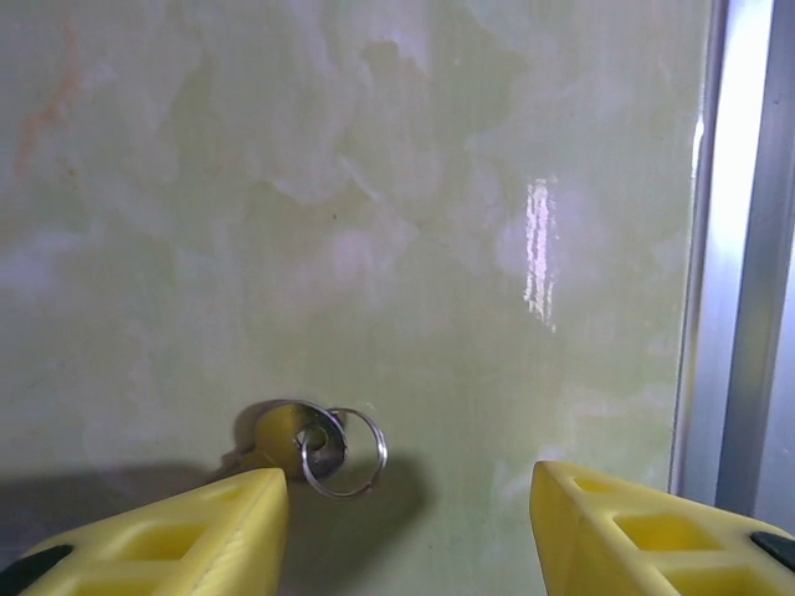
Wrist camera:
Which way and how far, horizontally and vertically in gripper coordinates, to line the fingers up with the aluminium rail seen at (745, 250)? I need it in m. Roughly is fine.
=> 0.07 m to the right / 0.04 m up
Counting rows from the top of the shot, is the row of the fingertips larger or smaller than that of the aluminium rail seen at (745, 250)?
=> larger
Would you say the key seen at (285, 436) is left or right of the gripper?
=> left
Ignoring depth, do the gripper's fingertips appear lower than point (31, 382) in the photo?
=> yes
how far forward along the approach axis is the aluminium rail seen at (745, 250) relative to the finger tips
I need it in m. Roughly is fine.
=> approx. 0.02 m
